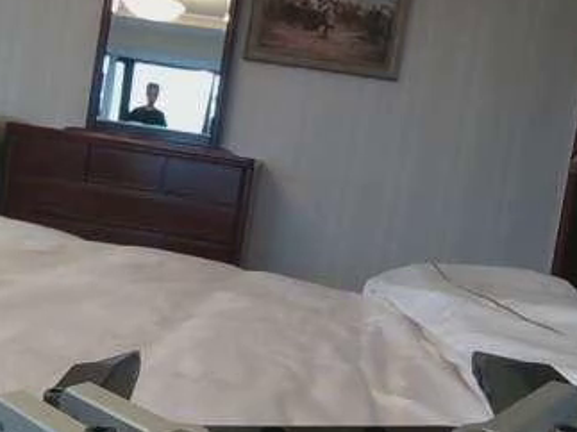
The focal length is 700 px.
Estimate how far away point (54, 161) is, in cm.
318.0
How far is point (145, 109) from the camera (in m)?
3.590
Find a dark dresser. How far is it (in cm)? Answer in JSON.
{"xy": [122, 190], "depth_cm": 317.0}
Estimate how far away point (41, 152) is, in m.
3.181
